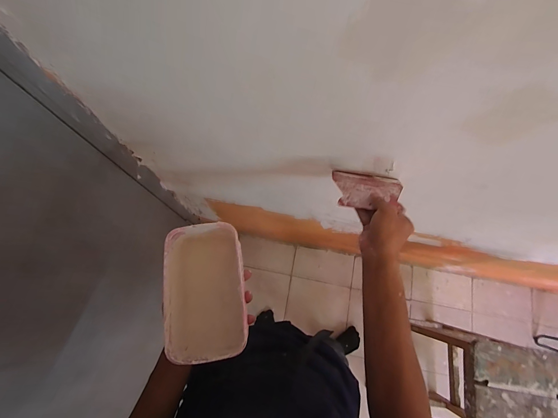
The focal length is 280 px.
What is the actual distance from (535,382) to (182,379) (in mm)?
778

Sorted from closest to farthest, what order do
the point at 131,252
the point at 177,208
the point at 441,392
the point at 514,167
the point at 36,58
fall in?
the point at 36,58 < the point at 514,167 < the point at 131,252 < the point at 177,208 < the point at 441,392

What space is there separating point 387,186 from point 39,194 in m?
0.565

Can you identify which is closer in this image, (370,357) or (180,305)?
(370,357)

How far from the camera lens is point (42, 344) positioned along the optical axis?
47.2 centimetres

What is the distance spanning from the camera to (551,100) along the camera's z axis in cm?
28.2

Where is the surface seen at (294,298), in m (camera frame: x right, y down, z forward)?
(0.074, 0.424, 1.311)

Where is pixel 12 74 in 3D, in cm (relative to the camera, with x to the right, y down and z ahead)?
(-34.4, -17.4, 35.6)

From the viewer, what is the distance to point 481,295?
1.317m

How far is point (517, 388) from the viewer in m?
0.633

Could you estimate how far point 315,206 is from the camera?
0.807 metres

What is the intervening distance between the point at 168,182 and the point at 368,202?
0.584 m

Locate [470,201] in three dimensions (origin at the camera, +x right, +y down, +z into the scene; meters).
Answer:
(0.376, -0.015, 0.544)

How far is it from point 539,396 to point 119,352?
1.028 metres

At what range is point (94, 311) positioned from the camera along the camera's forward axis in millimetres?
650

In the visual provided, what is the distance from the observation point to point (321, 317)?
129.6cm

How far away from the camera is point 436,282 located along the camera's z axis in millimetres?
1325

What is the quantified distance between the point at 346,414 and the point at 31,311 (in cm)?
51.4

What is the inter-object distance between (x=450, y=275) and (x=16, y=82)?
5.236ft

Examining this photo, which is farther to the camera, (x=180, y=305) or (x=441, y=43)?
(x=180, y=305)

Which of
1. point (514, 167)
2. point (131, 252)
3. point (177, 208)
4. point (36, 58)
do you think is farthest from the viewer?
point (177, 208)

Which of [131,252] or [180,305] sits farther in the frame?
[131,252]

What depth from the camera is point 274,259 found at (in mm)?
1345
